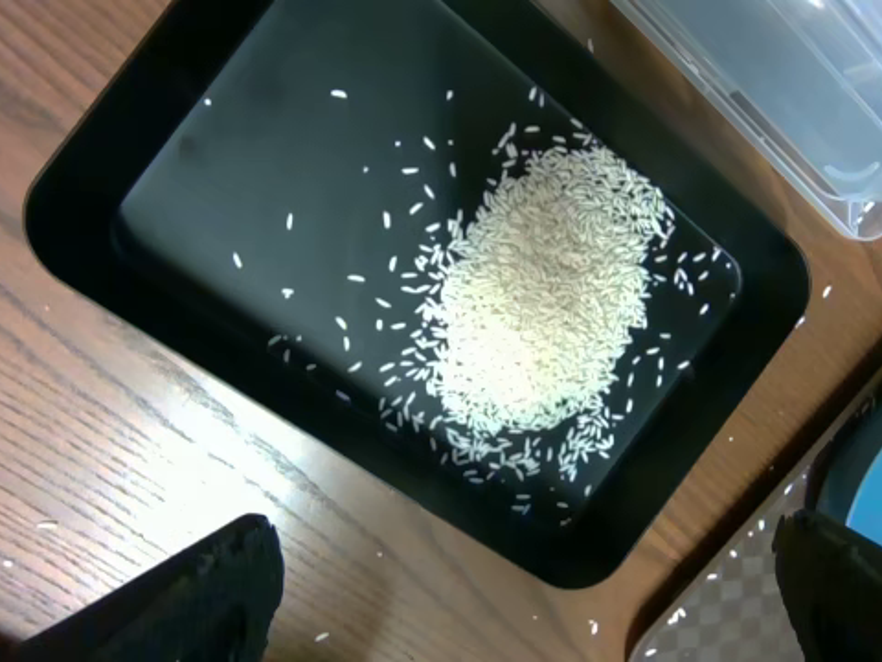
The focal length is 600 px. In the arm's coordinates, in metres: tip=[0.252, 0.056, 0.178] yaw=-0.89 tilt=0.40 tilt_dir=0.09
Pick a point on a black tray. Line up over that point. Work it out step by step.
Black tray: pixel (219, 144)
Going straight down, the gripper lands at: (429, 357)
Offset right in the picture ≈ -0.085 m
Offset up in the picture ≈ 0.092 m
Picture right, in the arm's axes = (cos(yaw), sin(yaw)) = (cos(-0.89), sin(-0.89)) = (0.629, -0.777)
Picture up, in the arm's axes = (-sin(yaw), cos(yaw)) = (0.777, 0.629)
Move = offset right * picture right + offset up * picture up = -0.085 * (0.629, -0.777) + 0.092 * (0.777, 0.629) = (0.018, 0.124) m
Target = tip + move = (0.252, 0.056) + (0.018, 0.124) = (0.270, 0.180) m
Distance to move = sqrt(0.018^2 + 0.124^2) = 0.125 m
Lined up before moving (within 0.02 m)? 0.125 >= 0.02, so no
